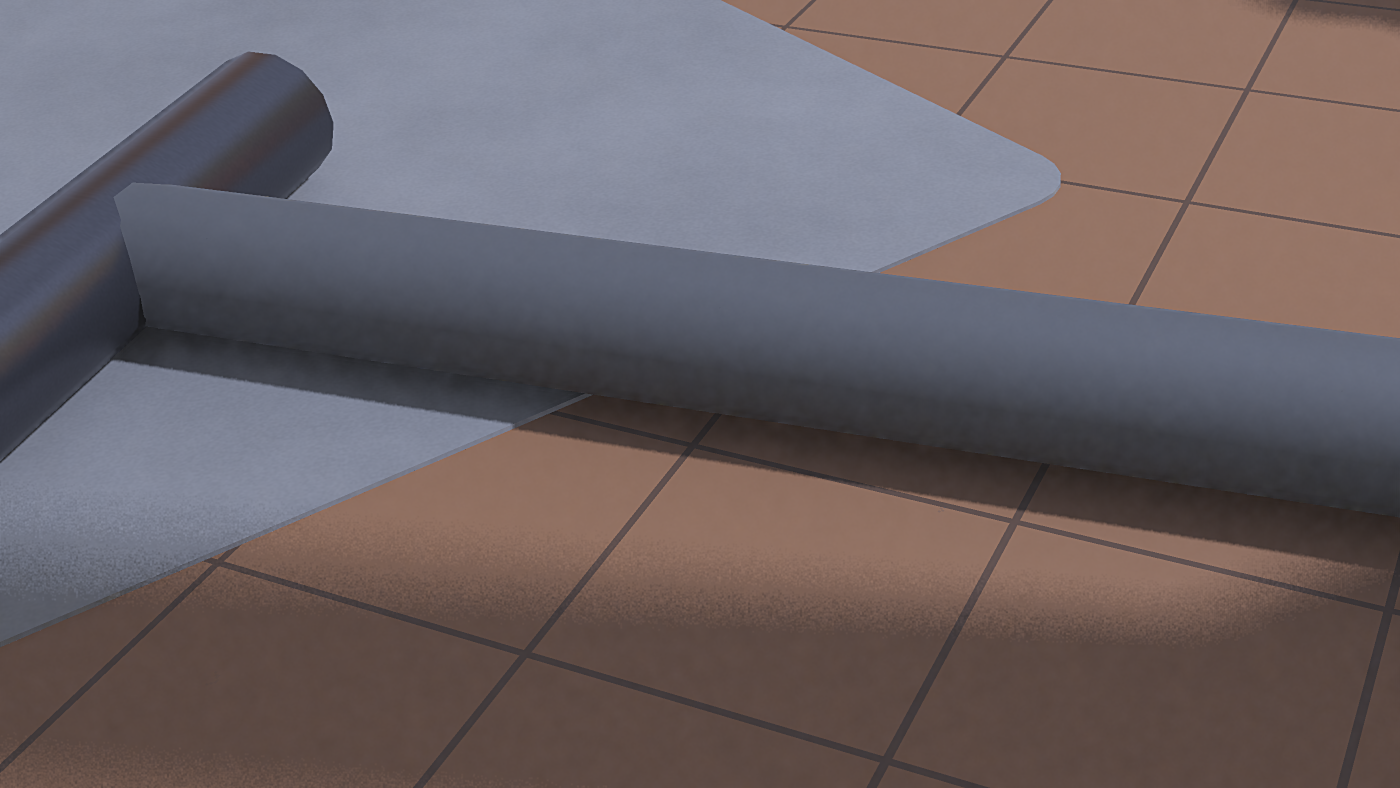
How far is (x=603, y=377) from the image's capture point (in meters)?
0.288

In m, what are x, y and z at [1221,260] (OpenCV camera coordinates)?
(0.092, -0.024, 0.329)

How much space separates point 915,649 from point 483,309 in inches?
3.48

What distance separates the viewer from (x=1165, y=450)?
0.856 feet

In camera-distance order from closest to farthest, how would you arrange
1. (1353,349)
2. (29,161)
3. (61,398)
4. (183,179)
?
1. (1353,349)
2. (61,398)
3. (183,179)
4. (29,161)

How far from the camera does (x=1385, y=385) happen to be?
25.1 cm

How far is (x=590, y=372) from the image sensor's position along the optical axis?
0.288 meters

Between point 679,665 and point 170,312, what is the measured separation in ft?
0.386

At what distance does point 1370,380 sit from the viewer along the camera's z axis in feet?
0.826

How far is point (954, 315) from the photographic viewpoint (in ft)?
0.885

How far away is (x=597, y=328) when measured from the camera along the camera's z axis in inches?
11.17

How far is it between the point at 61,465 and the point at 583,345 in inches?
3.36

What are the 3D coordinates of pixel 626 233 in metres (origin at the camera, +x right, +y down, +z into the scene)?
(-0.014, -0.030, 0.347)

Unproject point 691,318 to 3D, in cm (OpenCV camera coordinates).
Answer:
(-0.1, -1.1, 27.9)

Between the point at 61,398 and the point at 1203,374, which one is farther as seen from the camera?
the point at 61,398

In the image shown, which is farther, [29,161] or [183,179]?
[29,161]

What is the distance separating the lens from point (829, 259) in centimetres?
33.4

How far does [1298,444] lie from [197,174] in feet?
0.627

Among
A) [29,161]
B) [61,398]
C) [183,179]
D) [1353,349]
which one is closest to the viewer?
[1353,349]

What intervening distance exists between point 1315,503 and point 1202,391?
24mm

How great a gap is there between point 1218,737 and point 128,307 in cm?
18.6

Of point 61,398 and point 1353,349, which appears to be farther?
point 61,398

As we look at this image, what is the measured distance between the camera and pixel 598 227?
349mm
